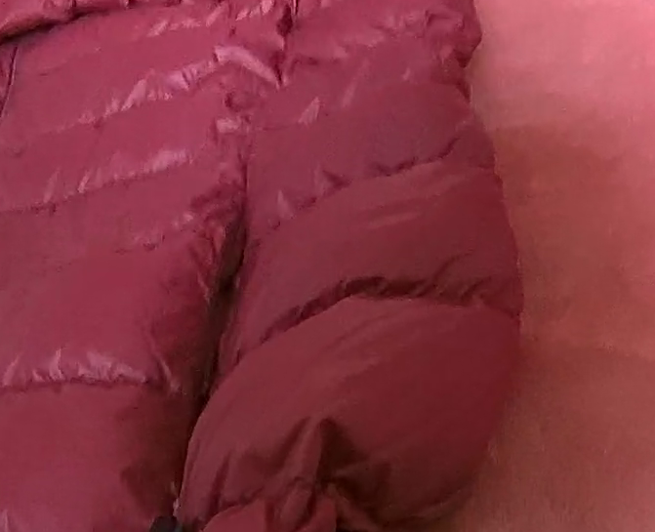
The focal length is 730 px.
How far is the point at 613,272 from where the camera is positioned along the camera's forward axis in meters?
0.215

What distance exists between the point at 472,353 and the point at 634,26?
21.2 centimetres

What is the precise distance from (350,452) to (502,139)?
6.72 inches

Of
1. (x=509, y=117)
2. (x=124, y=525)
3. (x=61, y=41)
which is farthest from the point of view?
(x=61, y=41)

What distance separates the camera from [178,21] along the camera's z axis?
34.7cm

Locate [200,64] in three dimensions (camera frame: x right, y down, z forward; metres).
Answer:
(-0.056, -0.093, 0.318)

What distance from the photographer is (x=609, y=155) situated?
9.64 inches

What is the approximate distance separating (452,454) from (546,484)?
0.059m

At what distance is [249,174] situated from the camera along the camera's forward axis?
0.265 m

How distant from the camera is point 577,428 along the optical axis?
0.613 feet

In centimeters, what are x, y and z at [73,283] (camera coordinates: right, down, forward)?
(-9.1, 0.5, 24.9)

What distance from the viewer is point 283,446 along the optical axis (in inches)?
4.88

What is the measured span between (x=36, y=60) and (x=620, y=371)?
35.0 cm

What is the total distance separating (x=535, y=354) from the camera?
205mm

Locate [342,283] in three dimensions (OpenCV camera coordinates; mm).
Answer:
(3, 4, 167)

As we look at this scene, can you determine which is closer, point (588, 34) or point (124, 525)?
point (124, 525)

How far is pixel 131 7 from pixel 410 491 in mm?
329

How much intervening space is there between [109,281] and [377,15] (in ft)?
0.504

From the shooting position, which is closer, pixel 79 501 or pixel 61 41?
pixel 79 501

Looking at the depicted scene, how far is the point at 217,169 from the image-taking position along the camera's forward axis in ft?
0.898

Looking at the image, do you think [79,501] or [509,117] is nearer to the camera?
[79,501]

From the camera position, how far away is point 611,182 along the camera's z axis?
23.7 cm

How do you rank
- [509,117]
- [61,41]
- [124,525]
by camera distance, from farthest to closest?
[61,41], [509,117], [124,525]
